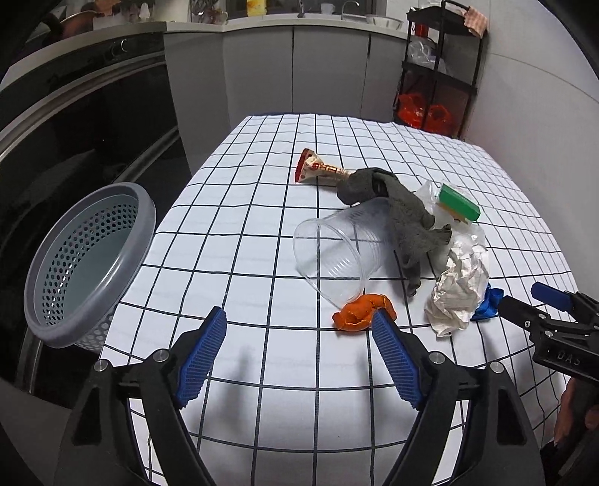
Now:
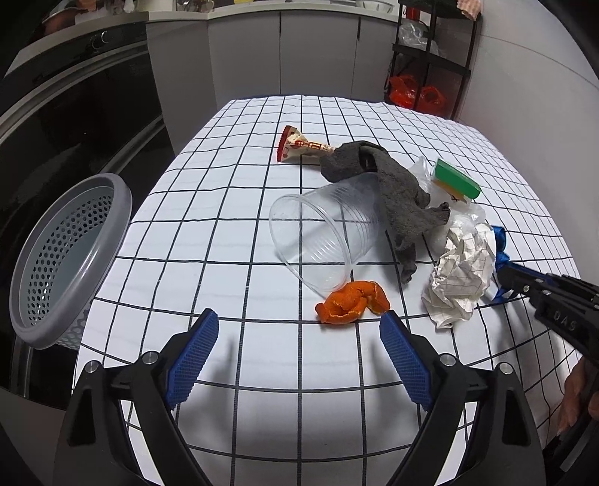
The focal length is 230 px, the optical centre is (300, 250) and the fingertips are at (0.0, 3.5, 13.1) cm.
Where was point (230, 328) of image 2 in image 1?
[254, 333]
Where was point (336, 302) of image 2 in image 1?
[351, 312]
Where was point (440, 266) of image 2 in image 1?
[441, 282]
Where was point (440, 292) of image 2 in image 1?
[440, 305]
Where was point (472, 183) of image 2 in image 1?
[472, 206]
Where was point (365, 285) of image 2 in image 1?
[376, 298]
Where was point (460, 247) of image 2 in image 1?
[458, 265]
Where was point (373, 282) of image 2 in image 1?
[382, 295]
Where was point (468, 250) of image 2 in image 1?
[465, 268]
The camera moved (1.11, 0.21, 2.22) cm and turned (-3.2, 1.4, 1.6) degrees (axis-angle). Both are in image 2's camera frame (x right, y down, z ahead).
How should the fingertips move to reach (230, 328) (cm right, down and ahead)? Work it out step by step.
Match in image 1: (254, 333)
Lens distortion: too large to triangulate
Estimated depth ≈ 14.5 cm
Right of the camera ≈ -4.8 cm
Down from the camera ≈ 5.3 cm
Offset = (right, down, depth) - fingertips = (-4.8, 5.3, 14.5) - (0.0, 3.5, 13.1) = (-4.8, 1.8, 1.4) cm
Between the fingers? no
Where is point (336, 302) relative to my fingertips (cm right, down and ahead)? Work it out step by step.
Match in image 1: (351, 312)
Lens distortion: too large to triangulate
Estimated depth ≈ 13.8 cm
Right of the camera = (x - centre x) · depth / focal length = (336 - 300) · 13.8 / 230 = 2.2 cm
Down from the camera = (y - centre y) · depth / focal length = (302 - 250) · 13.8 / 230 = 3.1 cm
Offset = (right, down, depth) - fingertips = (2.2, 3.1, 13.8) - (0.0, 3.5, 13.1) = (2.2, -0.4, 0.7) cm
Between the fingers? maybe
